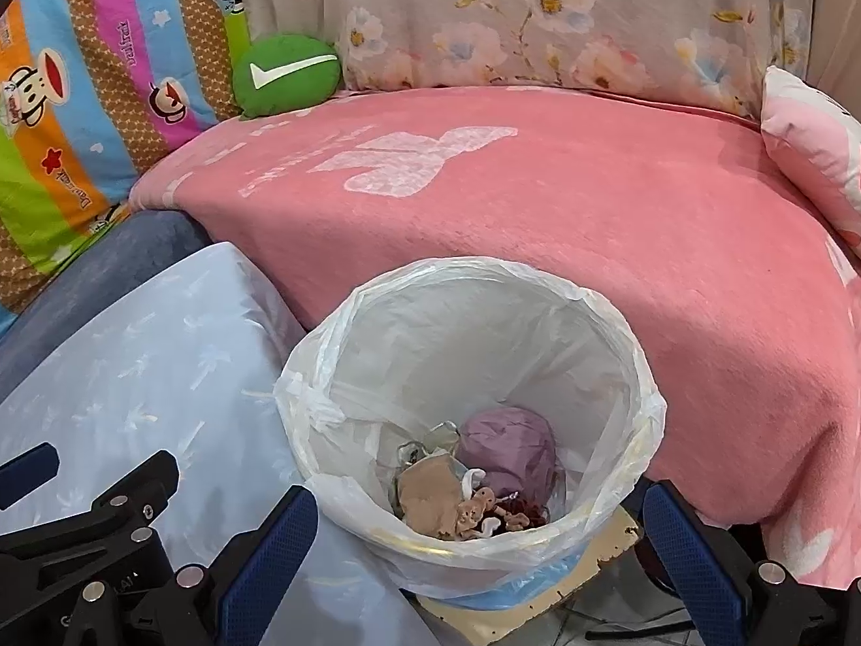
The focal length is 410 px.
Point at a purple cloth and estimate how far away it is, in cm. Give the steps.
Pixel: (506, 442)
Edge pixels: (460, 441), (555, 462)
Apparent size = √((555 − 460)² + (462 − 441)²) = 97 px
Physical size ≈ 10.5 cm
Distance from the camera = focal length × physical size / apparent size = 410 × 10.5 / 97 = 44.4 cm
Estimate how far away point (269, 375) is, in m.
0.294
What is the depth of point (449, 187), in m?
0.398
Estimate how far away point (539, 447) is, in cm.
41.6
